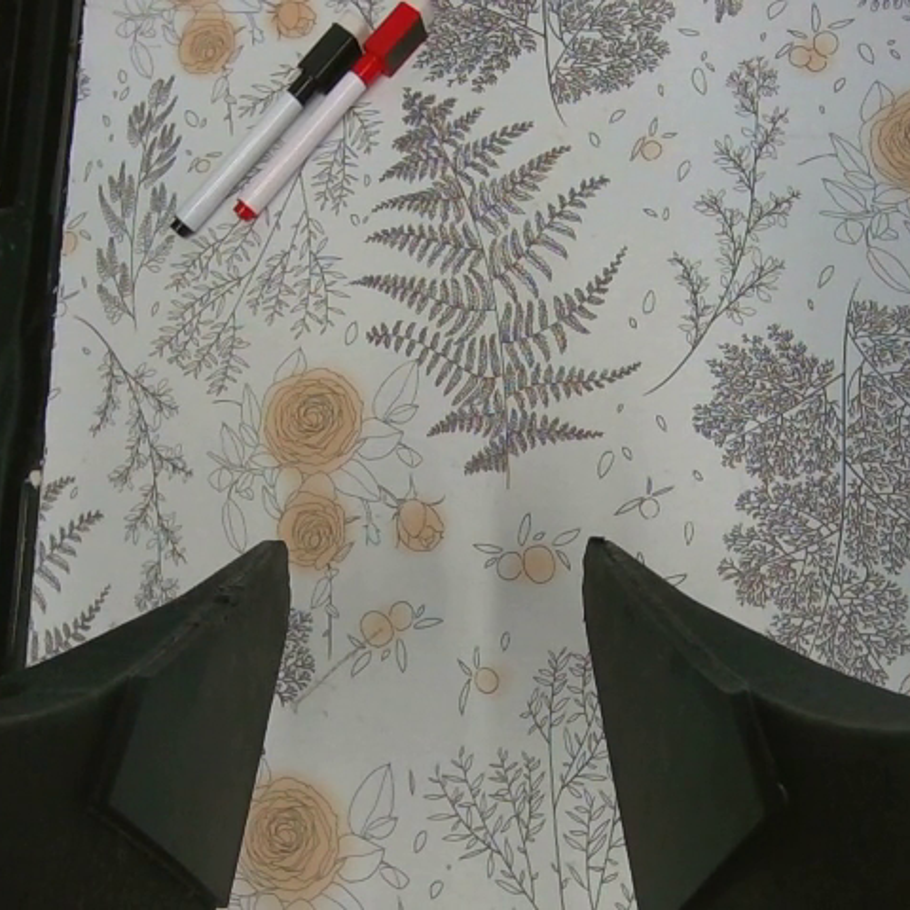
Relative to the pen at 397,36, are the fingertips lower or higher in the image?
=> In the image, the fingertips appear lower than the pen at 397,36.
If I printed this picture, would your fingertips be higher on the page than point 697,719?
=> Yes.
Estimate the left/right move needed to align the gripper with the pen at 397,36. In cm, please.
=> 1.7 cm to the left, more or less.
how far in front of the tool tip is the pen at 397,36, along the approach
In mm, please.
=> About 226 mm, forward only.
